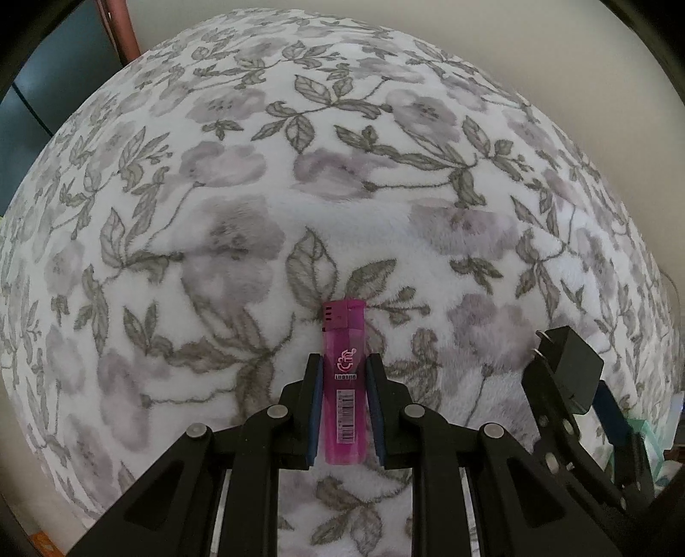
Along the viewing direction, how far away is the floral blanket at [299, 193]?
I'd say 5.1 inches.

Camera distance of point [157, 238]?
It's about 5.1 inches away.

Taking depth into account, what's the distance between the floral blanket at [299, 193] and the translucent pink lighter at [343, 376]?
Somewhere around 3.7 inches.

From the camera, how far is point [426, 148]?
About 6.3 inches from the camera.

